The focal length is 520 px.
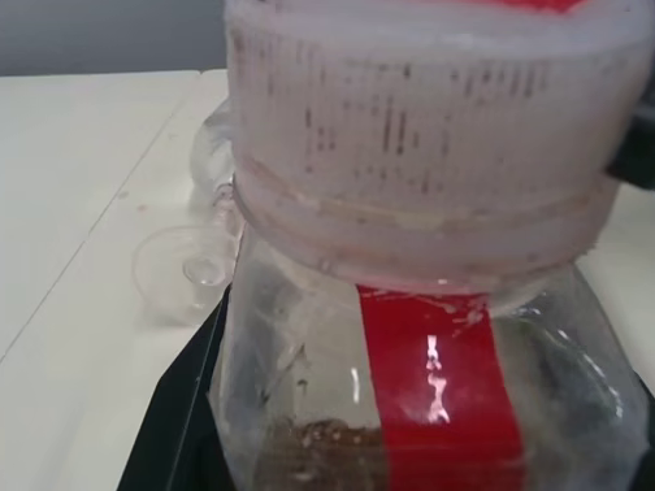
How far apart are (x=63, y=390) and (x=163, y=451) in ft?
0.770

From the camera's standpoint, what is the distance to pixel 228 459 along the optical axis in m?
0.064

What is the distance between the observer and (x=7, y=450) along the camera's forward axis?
0.237 m

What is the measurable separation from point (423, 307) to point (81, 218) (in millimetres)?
374

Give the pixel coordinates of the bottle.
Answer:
(429, 430)

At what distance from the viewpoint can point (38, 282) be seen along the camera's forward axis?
32.7cm

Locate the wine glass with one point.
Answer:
(189, 274)

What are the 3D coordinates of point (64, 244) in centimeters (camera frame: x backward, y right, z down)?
(-35.7, -18.2, -0.1)

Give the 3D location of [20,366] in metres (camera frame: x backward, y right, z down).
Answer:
(-0.276, -0.163, 0.065)

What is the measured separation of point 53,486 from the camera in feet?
0.728

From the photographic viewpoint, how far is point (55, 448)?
0.236 meters

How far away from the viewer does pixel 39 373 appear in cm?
27.1

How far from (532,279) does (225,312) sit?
1.64 inches

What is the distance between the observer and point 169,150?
0.461 m

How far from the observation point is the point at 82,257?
0.343m
